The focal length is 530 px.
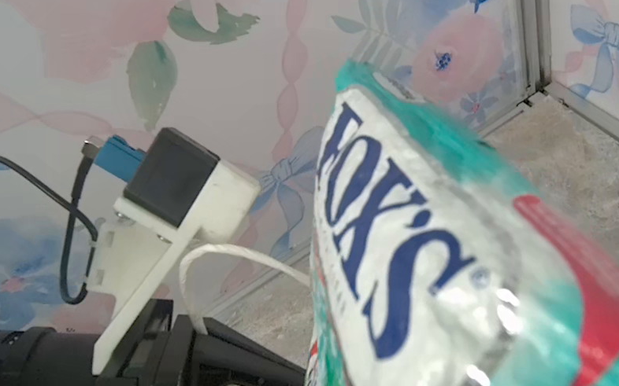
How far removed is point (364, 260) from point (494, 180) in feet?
0.081

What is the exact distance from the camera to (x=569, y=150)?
0.619m

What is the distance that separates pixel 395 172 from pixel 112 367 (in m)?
0.166

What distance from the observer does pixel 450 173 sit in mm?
85

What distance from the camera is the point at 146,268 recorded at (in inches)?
9.30

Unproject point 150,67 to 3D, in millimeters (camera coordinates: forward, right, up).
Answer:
(546, -147, 113)

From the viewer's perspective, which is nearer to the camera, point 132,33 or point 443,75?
point 132,33

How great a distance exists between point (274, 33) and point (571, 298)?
54.9 cm

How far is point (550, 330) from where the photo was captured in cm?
6.0

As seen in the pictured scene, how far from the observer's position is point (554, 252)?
6.8 centimetres

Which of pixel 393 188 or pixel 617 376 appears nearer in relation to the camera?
pixel 617 376

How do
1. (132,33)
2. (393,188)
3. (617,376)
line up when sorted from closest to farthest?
(617,376) → (393,188) → (132,33)

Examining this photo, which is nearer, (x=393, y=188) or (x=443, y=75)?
(x=393, y=188)

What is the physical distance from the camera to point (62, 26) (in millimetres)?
498

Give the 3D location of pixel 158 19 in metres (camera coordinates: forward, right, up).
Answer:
(0.526, -0.135, 0.151)

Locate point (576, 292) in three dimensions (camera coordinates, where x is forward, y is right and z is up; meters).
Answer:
(0.063, 0.034, -0.012)

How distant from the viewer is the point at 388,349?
0.075 meters

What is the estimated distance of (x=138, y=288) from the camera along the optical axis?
8.84 inches

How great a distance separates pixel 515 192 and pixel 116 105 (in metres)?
0.524

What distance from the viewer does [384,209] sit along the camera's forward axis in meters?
0.087

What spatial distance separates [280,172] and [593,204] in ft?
1.232

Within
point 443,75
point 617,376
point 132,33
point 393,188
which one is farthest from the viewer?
point 443,75

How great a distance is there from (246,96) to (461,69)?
30.1 cm
